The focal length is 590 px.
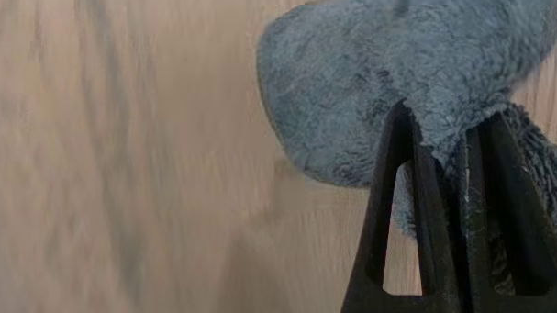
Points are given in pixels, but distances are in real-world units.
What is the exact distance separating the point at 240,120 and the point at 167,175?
62mm

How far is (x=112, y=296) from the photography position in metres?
0.434

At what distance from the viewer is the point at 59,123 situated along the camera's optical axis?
39.3 centimetres

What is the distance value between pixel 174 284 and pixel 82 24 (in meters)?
0.177

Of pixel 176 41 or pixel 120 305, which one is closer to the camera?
pixel 176 41

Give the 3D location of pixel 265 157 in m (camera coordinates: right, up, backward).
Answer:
(-0.007, -0.001, -0.372)

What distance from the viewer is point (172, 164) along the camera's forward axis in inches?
15.27

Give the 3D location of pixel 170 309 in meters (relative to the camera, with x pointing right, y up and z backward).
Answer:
(-0.071, -0.105, -0.428)

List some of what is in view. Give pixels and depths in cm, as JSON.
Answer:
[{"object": "floor", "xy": [36, 119], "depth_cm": 39.5}]

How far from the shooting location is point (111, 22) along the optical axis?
14.12 inches

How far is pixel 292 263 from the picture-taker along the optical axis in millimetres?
396

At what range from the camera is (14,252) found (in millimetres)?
437

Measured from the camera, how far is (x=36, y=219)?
423mm

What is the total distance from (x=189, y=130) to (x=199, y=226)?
0.213ft

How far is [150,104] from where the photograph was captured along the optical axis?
1.230ft

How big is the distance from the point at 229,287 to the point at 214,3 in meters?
0.188
